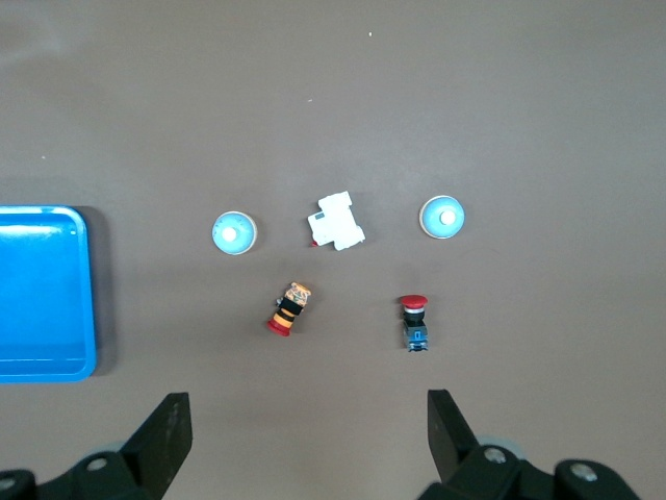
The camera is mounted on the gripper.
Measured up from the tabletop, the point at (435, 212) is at 3 centimeters.
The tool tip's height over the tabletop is 45 centimeters.
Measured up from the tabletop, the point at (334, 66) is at 0 centimeters.
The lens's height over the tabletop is 61 centimeters.
